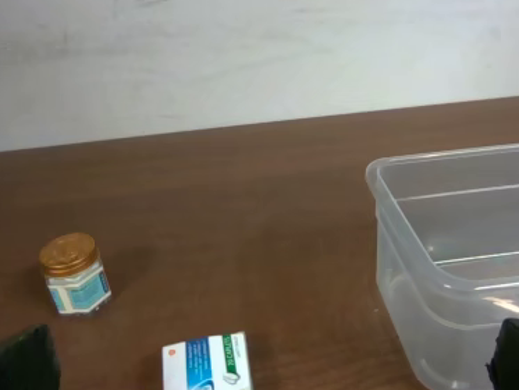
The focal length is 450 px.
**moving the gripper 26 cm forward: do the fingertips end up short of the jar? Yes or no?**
no

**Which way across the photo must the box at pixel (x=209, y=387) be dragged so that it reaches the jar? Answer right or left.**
left

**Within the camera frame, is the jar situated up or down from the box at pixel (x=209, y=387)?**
up

